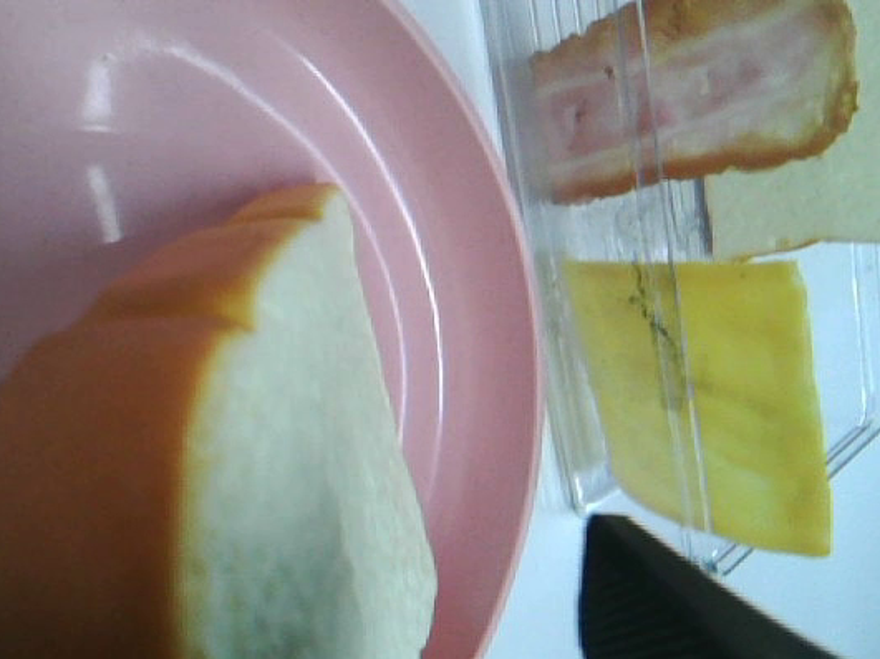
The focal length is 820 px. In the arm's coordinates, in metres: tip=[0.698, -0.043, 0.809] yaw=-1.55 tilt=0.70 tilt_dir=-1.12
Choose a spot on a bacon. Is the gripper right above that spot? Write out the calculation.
Bacon: pixel (748, 86)
Where the gripper would land: (150, 480)
Error right in the image ≈ 0.112 m
Error up in the image ≈ 0.089 m
Image right, in the arm's axes = (cos(yaw), sin(yaw)) = (cos(-1.55), sin(-1.55)) = (0.021, -1.000)
Image up, in the arm's axes = (-sin(yaw), cos(yaw)) = (1.000, 0.021)
Move = error right * image right + error up * image up = 0.112 * (0.021, -1.000) + 0.089 * (1.000, 0.021) = (0.091, -0.110) m
Goal = tip + move = (0.698, -0.043) + (0.091, -0.110) = (0.789, -0.153) m
Length of the move = sqrt(0.091^2 + (-0.110)^2) = 0.143 m
Lined up (within 0.02 m)? 0.143 >= 0.02, so no
